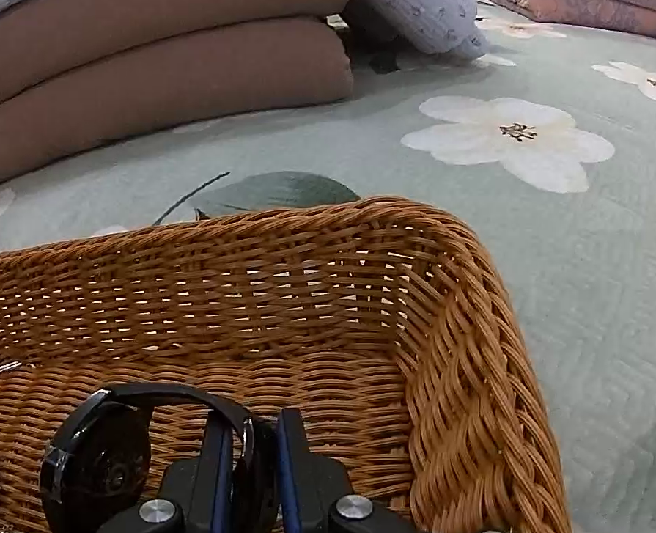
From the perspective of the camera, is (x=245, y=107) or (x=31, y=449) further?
(x=245, y=107)

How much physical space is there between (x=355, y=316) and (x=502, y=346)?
0.258ft

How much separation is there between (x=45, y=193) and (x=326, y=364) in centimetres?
40.5

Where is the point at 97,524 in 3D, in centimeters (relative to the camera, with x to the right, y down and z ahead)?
(-6.3, 7.2, 9.9)

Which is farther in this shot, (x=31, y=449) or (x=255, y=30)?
(x=255, y=30)

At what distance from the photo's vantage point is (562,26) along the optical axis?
812 mm

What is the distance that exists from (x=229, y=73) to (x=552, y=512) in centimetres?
47.5

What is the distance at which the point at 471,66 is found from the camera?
21.44 inches

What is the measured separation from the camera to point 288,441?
0.099 m

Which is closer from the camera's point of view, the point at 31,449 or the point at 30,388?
the point at 31,449

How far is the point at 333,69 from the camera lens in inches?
18.03

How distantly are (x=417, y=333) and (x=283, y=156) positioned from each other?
0.251 meters

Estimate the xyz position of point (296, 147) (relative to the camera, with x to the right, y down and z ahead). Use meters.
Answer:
(-0.026, -0.105, 0.390)

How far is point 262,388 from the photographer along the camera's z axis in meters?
0.181

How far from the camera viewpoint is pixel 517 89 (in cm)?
46.3

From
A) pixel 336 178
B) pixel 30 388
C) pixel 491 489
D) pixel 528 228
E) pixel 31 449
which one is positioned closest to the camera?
pixel 491 489

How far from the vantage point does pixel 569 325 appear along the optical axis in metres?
0.199

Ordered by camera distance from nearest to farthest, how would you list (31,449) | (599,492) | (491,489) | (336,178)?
(491,489), (599,492), (31,449), (336,178)

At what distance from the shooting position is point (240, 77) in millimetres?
450

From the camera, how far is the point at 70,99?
439 millimetres

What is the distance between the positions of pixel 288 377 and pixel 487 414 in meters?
0.095

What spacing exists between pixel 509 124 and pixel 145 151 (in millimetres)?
372

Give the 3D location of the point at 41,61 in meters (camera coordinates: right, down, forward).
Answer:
(-0.321, -0.253, 0.411)
